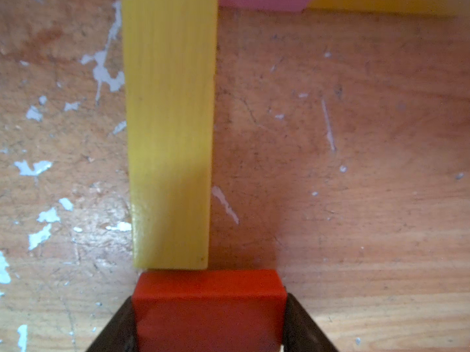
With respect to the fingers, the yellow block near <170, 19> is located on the left.
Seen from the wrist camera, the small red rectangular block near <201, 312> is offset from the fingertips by 0.005 m to the left.
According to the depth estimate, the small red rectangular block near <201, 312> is 0.085 m from the camera.
